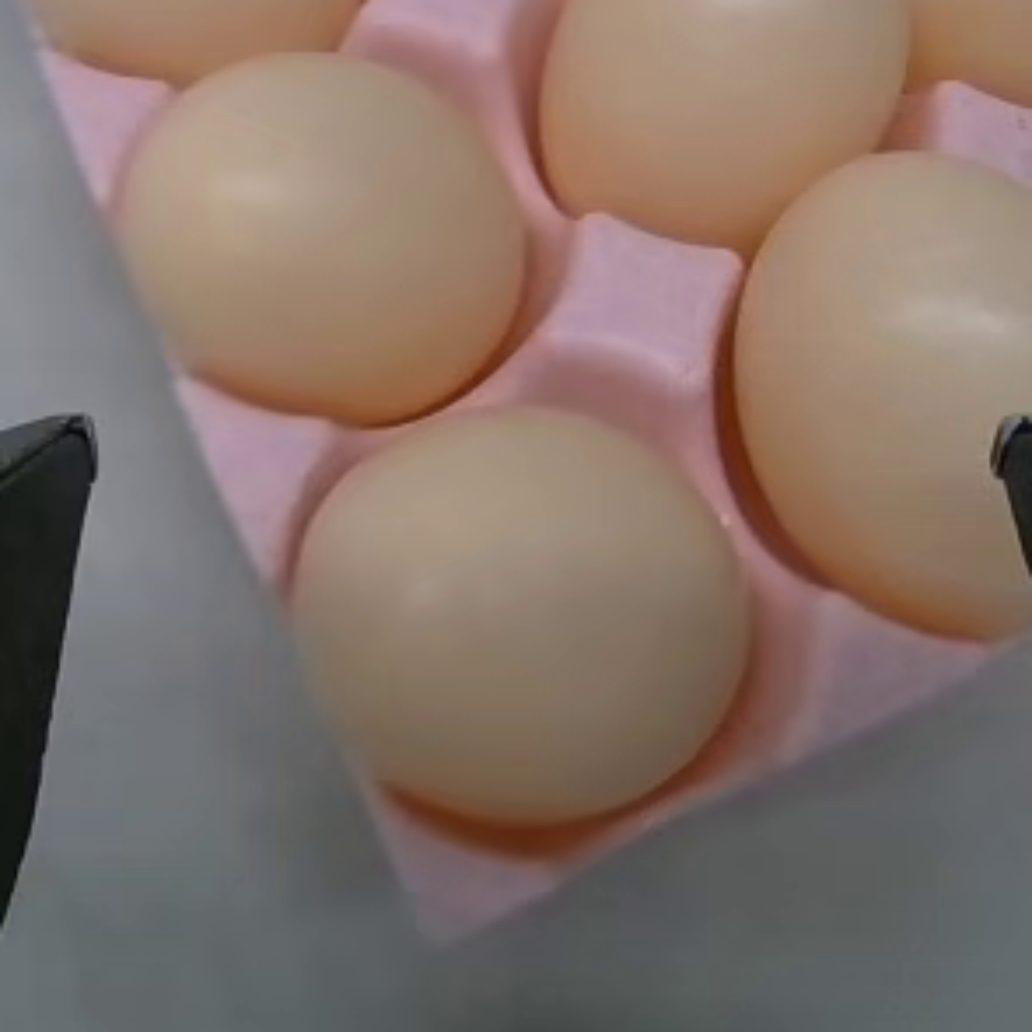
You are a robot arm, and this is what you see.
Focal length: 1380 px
would the corner egg be more than 3.8 inches across
Return JSON. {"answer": false}
Please tell me the depth of the corner egg as seen from the camera. In inches, please. Return JSON. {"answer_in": 4.8}
